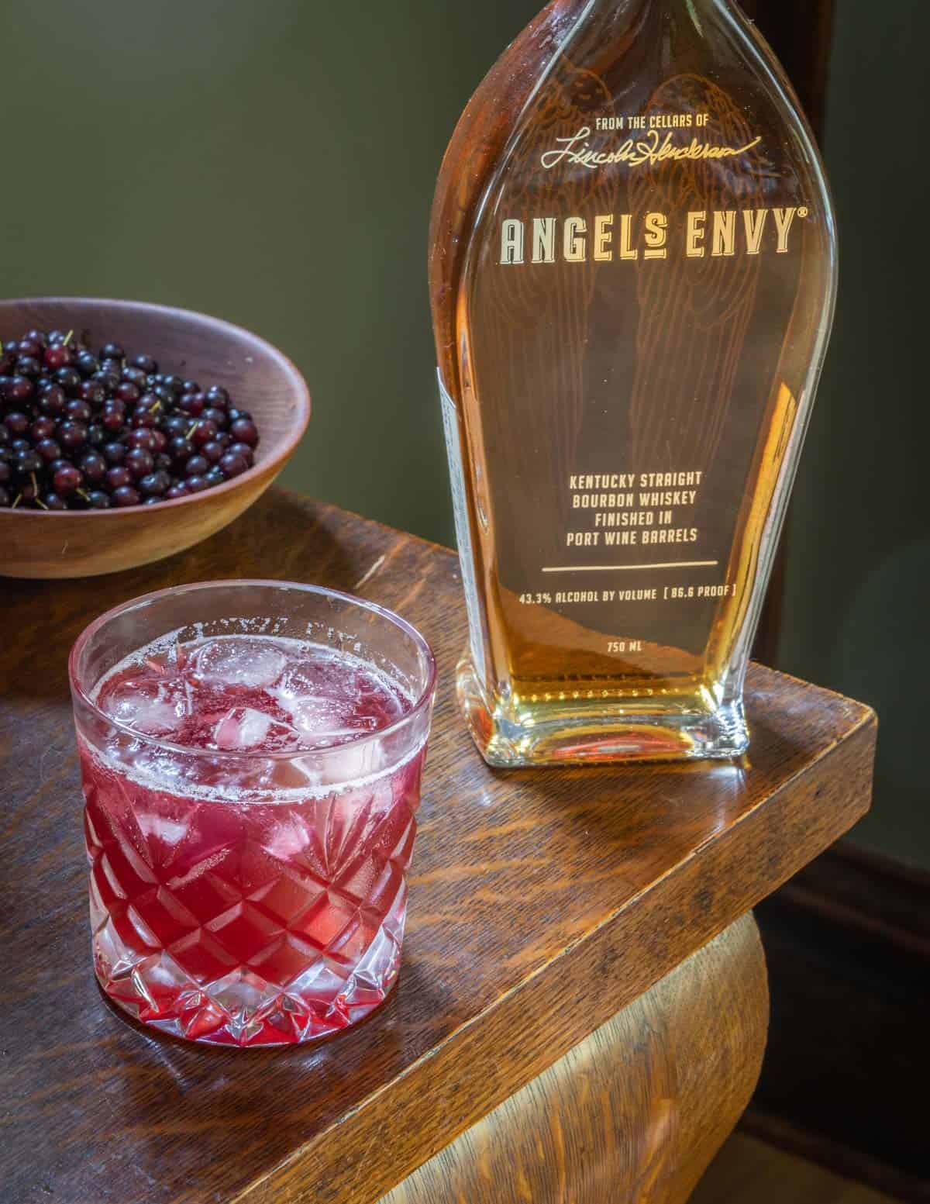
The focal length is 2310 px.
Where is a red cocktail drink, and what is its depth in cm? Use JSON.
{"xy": [249, 807], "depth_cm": 49.2}
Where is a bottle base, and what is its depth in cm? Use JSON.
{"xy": [597, 733], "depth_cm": 63.2}
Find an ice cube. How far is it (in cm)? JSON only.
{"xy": [239, 662], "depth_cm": 54.1}
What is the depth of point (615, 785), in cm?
62.2
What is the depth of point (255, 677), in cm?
53.5
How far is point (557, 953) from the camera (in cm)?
55.9
